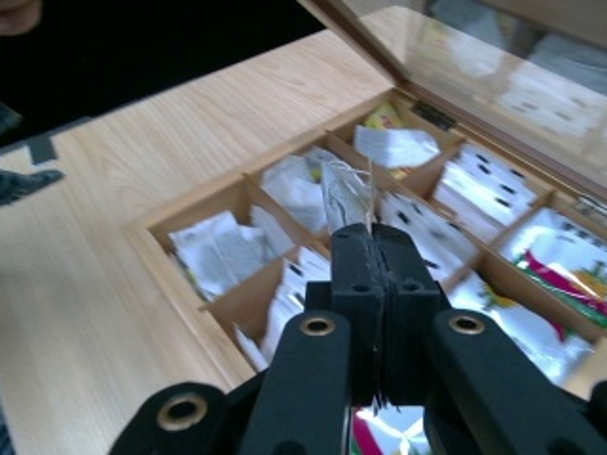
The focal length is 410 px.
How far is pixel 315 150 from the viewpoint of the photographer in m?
0.291

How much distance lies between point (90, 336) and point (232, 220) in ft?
0.409

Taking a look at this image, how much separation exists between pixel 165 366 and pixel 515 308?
0.211 meters

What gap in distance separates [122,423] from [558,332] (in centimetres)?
24.6

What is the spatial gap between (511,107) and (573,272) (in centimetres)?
10.2

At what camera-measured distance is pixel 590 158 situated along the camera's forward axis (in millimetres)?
216

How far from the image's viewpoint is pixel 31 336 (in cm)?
28.8

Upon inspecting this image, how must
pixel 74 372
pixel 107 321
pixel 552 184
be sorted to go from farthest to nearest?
1. pixel 107 321
2. pixel 74 372
3. pixel 552 184

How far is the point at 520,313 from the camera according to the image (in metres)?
0.203

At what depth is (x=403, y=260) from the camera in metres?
0.090

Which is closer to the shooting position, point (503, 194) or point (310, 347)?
point (310, 347)

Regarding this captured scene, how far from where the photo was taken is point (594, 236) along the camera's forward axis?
229 mm

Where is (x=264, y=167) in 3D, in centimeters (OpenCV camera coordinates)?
(-2.5, -3.9, 27.4)

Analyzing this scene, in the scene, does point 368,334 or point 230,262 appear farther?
point 230,262

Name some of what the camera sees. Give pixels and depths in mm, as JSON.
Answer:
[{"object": "tea bag", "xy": [348, 194], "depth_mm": 147}, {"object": "box", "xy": [158, 272], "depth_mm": 228}]

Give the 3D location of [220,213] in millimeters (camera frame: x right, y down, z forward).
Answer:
(-52, -9, 271)

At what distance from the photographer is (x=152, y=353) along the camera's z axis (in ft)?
0.899

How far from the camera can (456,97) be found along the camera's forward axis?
0.270 metres
